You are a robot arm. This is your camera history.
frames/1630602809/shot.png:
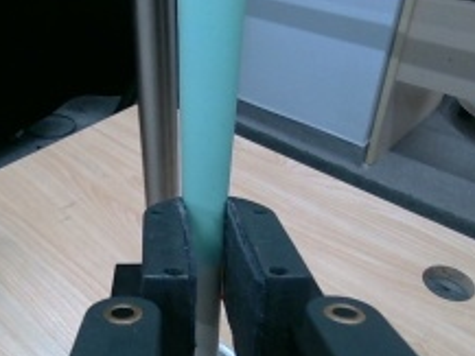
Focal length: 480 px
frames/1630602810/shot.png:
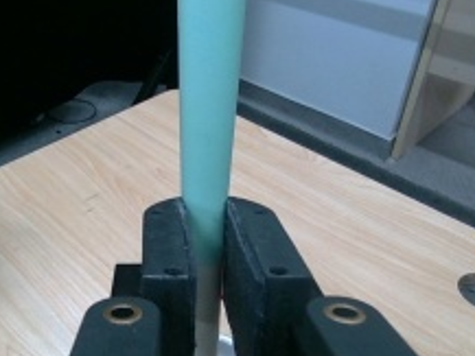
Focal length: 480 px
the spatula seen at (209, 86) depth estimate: 82 millimeters
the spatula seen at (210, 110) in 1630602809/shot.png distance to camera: 86 millimeters
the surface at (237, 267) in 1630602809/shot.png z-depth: 90 millimeters
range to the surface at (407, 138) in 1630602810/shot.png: 1772 millimeters
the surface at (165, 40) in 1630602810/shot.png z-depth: 2129 millimeters
